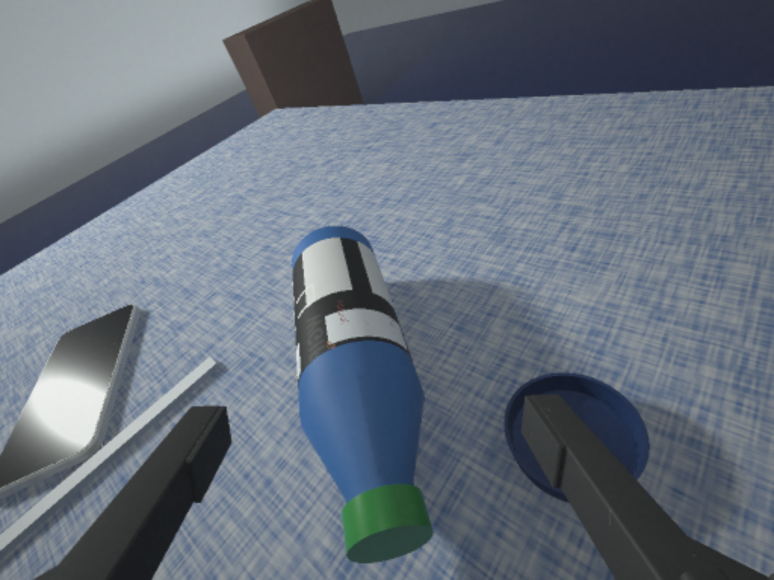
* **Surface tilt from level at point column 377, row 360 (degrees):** 32°
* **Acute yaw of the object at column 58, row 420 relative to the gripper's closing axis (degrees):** 73°
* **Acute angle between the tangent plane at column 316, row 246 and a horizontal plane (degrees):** 5°
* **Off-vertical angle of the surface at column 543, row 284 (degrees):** 90°
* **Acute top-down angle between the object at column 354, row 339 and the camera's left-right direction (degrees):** 77°
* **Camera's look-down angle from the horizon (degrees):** 41°
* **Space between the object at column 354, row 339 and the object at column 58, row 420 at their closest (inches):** 5.6 in
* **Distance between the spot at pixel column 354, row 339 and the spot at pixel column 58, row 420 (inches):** 9.0 in
